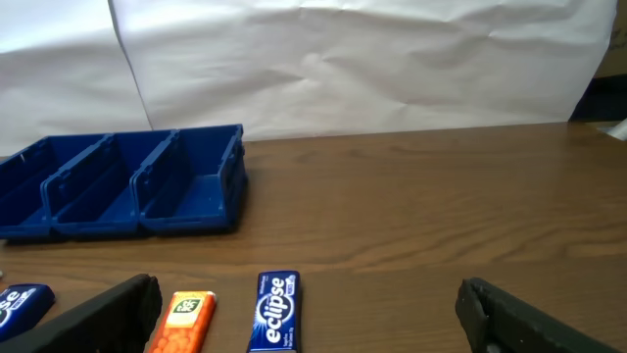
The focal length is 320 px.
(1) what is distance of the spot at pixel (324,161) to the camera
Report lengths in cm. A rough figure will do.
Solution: 53
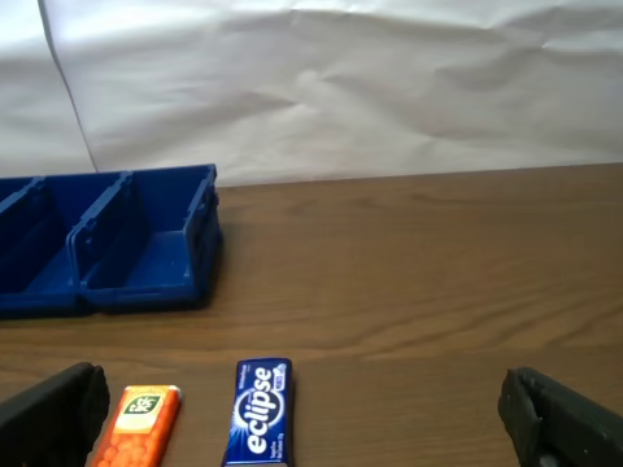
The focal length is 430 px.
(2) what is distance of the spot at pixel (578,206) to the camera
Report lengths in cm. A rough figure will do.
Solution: 51
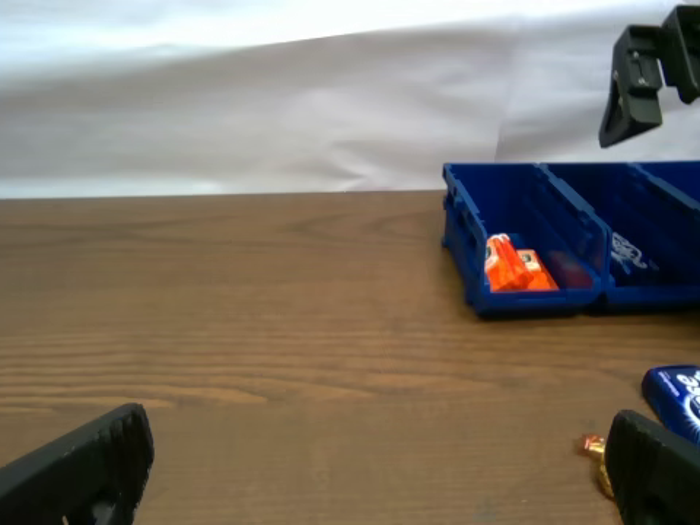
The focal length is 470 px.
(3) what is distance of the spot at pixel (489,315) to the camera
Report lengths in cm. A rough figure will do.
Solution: 39
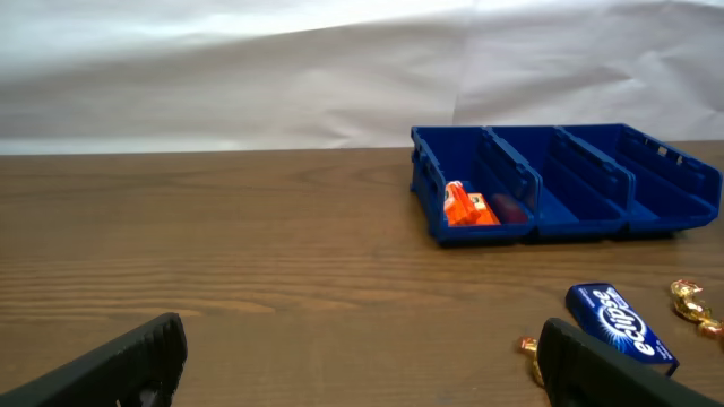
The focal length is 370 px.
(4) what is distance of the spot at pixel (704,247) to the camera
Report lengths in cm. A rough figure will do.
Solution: 40
